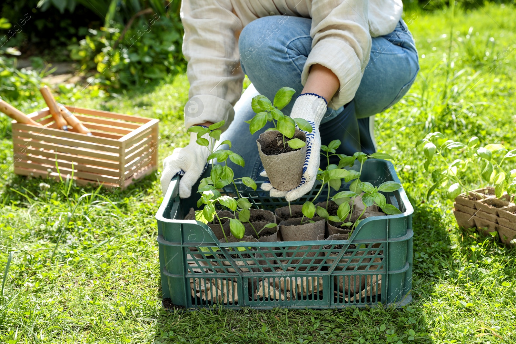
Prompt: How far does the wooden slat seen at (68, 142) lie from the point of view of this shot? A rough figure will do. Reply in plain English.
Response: The wooden slat seen at (68, 142) is at a depth of 1.5 m.

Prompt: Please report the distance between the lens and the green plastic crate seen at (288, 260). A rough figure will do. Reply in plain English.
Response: In this image, the depth of the green plastic crate seen at (288, 260) is roughly 1.1 m.

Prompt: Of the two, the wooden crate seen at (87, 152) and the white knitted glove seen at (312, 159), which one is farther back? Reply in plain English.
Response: As for the wooden crate seen at (87, 152) and the white knitted glove seen at (312, 159), the farther away is the wooden crate.

